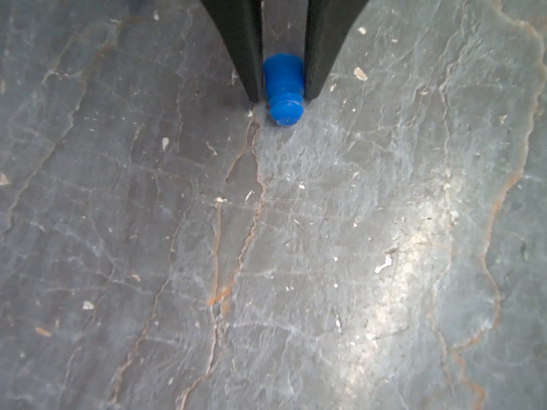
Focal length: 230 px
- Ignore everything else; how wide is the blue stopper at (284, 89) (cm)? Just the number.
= 1.6
